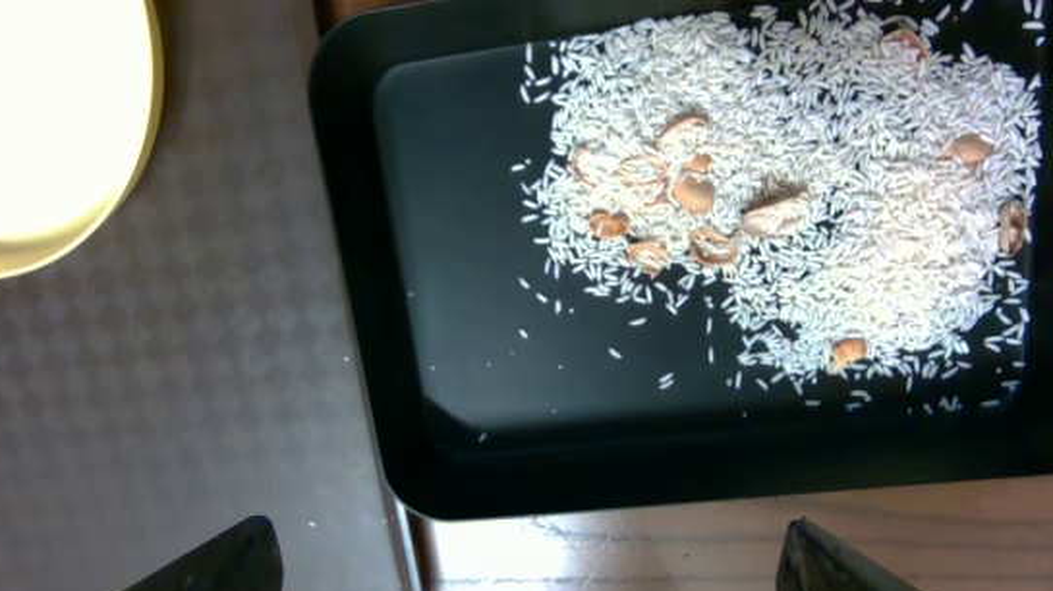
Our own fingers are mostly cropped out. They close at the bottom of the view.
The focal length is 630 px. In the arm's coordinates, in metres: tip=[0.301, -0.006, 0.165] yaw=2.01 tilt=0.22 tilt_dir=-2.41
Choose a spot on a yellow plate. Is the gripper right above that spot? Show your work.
Yellow plate: at (35, 70)
Going straight down, the gripper lands at: (550, 338)
Offset right in the picture: about -0.212 m
Offset up in the picture: about 0.108 m
Picture right, in the arm's axes = (cos(yaw), sin(yaw)) = (cos(2.01), sin(2.01)) = (-0.425, 0.905)
Picture up, in the arm's axes = (-sin(yaw), cos(yaw)) = (-0.905, -0.425)
Move = offset right * picture right + offset up * picture up = -0.212 * (-0.425, 0.905) + 0.108 * (-0.905, -0.425) = (-0.008, -0.238) m
New position = tip + move = (0.301, -0.006) + (-0.008, -0.238) = (0.293, -0.244) m
Distance to move = sqrt((-0.008)^2 + (-0.238)^2) = 0.238 m
Lined up (within 0.02 m)? 0.238 >= 0.02, so no
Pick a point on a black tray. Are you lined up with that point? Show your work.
Black tray: at (516, 435)
Going straight down, the gripper lands at: (550, 338)
Offset right in the picture: about -0.014 m
Offset up in the picture: about -0.044 m
Picture right, in the arm's axes = (cos(yaw), sin(yaw)) = (cos(2.01), sin(2.01)) = (-0.425, 0.905)
Picture up, in the arm's axes = (-sin(yaw), cos(yaw)) = (-0.905, -0.425)
Move = offset right * picture right + offset up * picture up = -0.014 * (-0.425, 0.905) + (-0.044) * (-0.905, -0.425) = (0.046, 0.006) m
New position = tip + move = (0.301, -0.006) + (0.046, 0.006) = (0.347, 0.000) m
Distance to move = sqrt(0.046^2 + 0.006^2) = 0.046 m
Lined up (within 0.02 m)? 0.046 >= 0.02, so no
